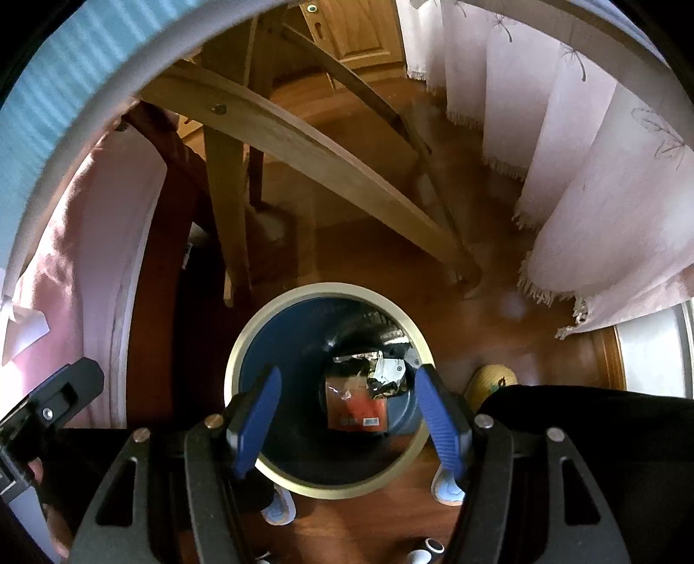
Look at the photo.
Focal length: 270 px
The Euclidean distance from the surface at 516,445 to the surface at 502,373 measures 15.3 inches.
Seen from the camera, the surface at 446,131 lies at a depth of 24.7 inches.
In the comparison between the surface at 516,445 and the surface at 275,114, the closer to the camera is the surface at 516,445.
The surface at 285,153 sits 7.4 inches from the camera.
